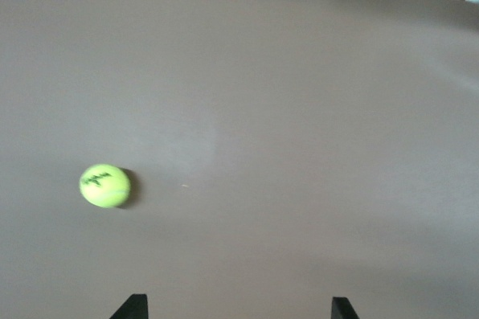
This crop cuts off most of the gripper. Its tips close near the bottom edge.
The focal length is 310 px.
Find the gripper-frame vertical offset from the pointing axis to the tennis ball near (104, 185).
Up by 2.0 inches.
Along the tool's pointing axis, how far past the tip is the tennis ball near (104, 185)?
About 12.4 inches.
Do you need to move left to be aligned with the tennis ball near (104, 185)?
Yep.
